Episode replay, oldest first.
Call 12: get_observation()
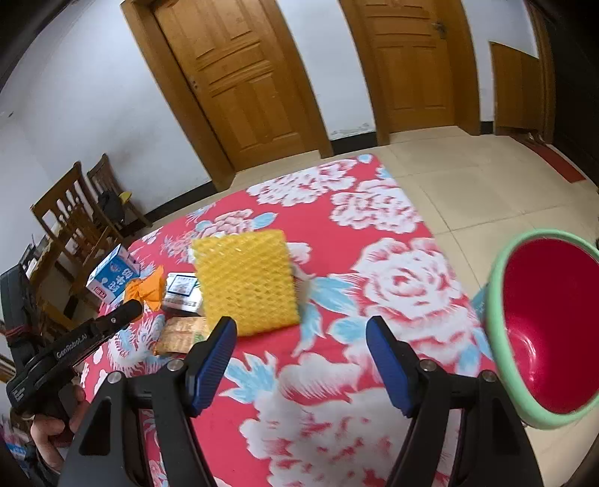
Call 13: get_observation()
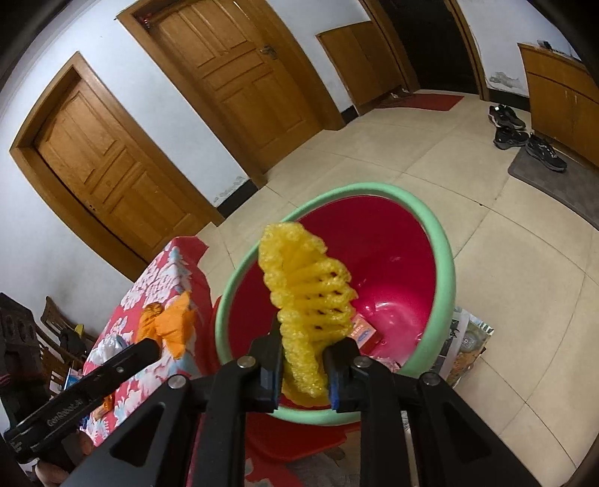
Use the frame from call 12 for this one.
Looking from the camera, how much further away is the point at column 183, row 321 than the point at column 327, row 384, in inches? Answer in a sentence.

It's 2.3 inches farther away.

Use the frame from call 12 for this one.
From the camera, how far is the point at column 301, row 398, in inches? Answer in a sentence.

The camera is 5.9 inches from the point at column 301, row 398.

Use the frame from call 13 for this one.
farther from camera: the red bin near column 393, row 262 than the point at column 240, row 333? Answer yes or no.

Yes.

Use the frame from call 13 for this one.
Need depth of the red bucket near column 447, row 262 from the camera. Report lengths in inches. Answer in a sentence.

It's roughly 5.3 inches from the lens.

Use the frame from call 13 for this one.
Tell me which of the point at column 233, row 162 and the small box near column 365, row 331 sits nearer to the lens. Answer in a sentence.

The small box near column 365, row 331 is closest.

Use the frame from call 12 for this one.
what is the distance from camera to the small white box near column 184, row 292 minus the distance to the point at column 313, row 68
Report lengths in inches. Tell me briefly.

Roughly -33.6 inches.

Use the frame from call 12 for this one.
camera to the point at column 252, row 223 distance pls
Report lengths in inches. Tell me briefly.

Roughly 12.5 inches from the viewpoint.

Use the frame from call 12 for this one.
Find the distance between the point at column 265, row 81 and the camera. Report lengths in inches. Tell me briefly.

Around 52.1 inches.

